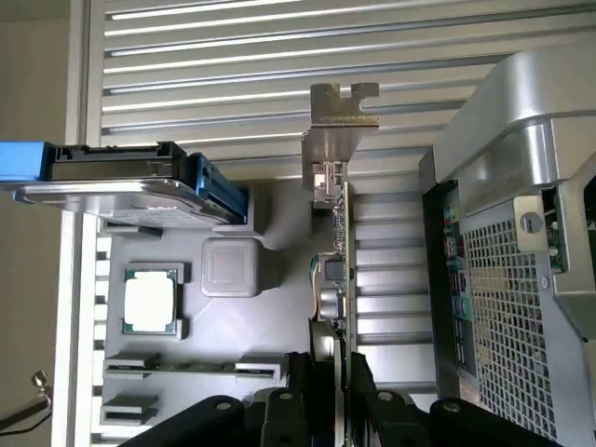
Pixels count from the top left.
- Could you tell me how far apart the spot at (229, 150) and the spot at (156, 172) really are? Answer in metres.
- Around 0.170 metres, point to point.
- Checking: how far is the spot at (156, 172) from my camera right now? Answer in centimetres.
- The camera is 17.6 centimetres from the spot at (156, 172).
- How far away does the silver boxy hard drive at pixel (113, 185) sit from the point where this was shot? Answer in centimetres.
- Depth: 18.0 centimetres.
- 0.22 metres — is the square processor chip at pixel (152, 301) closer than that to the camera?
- no
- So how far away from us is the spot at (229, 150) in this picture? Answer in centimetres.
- Depth: 34.0 centimetres.
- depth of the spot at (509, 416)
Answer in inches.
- 7.8 inches or so.
